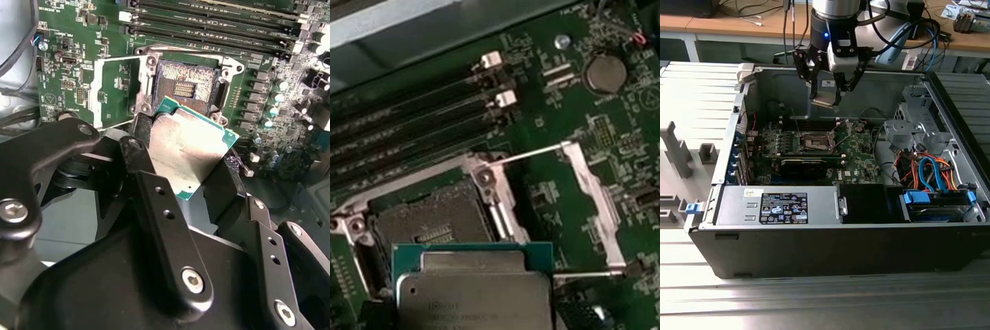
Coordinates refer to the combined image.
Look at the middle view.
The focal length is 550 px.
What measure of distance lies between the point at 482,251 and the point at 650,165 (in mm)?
162

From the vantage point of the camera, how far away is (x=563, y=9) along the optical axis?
0.948 feet

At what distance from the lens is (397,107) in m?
0.284

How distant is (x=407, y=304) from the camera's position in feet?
0.493

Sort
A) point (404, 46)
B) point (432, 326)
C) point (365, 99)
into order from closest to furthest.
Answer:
point (432, 326), point (404, 46), point (365, 99)

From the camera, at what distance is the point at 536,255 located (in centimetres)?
16.4

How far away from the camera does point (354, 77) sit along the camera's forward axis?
0.841ft

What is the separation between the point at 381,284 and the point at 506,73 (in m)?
0.127

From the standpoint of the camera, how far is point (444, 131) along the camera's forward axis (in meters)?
0.286

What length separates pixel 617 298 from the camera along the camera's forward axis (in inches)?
11.83

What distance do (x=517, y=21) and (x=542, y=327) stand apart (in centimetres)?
17.7

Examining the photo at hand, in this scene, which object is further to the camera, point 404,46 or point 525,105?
point 525,105

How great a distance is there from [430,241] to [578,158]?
8.8 cm

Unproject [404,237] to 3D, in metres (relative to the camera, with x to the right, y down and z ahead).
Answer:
(-0.047, 0.037, 0.287)

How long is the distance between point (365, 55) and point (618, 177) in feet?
0.490

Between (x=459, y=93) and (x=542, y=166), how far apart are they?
0.188ft

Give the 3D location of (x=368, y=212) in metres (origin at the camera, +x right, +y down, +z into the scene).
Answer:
(-0.066, 0.024, 0.286)

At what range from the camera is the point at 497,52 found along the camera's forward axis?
27.0 cm

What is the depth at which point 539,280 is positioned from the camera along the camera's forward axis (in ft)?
0.504

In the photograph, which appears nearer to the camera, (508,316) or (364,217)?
(508,316)

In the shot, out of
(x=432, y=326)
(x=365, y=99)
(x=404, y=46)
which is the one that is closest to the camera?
(x=432, y=326)

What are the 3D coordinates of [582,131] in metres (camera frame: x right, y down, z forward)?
(0.045, -0.018, 0.293)
